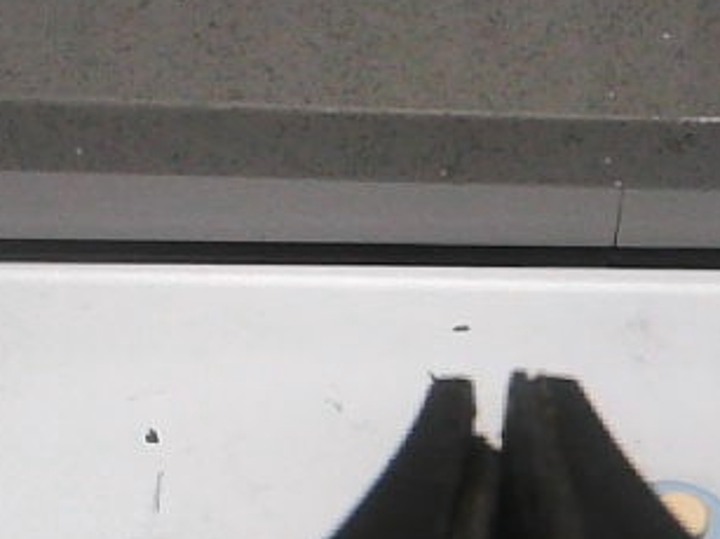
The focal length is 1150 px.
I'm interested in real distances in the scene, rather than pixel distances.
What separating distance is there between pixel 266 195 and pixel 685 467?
23.4cm

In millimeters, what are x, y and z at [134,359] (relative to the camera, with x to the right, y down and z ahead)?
(-100, 40, 539)

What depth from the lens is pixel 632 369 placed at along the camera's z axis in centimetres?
52.3

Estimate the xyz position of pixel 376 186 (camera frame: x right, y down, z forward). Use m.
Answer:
(0.008, -0.040, 0.557)

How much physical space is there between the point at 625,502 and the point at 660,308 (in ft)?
1.572

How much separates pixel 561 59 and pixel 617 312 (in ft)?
0.418

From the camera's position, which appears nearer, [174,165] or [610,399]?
[610,399]

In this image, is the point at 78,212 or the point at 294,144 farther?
the point at 78,212

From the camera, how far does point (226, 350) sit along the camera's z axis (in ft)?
1.775

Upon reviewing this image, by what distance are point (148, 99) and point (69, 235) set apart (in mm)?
97

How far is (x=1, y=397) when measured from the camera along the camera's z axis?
52.4cm

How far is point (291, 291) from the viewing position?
1.871 feet

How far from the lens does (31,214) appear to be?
58.1 centimetres

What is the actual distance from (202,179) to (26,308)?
10.0cm

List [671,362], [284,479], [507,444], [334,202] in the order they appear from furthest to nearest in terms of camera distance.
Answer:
[334,202]
[671,362]
[284,479]
[507,444]

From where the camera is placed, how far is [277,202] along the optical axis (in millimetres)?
568

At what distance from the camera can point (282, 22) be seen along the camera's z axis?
584 mm

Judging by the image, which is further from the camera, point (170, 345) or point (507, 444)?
point (170, 345)

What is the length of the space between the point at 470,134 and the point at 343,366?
121 mm

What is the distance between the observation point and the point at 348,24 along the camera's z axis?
0.581 metres

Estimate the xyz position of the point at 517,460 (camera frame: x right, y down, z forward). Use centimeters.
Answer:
(1.5, 1.8, 10.8)

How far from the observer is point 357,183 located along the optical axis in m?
0.556

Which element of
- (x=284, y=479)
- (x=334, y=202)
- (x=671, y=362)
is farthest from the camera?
(x=334, y=202)
